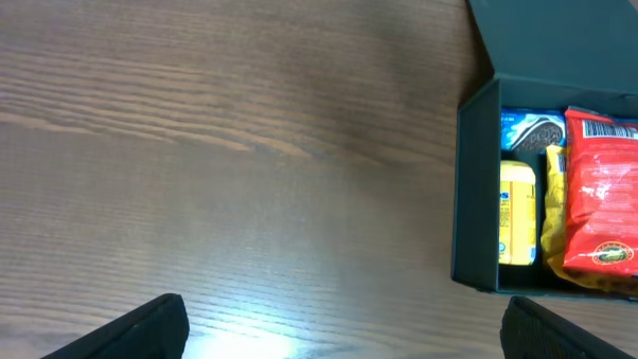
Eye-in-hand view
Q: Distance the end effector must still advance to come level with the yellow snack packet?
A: approximately 0.18 m
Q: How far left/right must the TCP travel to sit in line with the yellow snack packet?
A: 0.25 m right
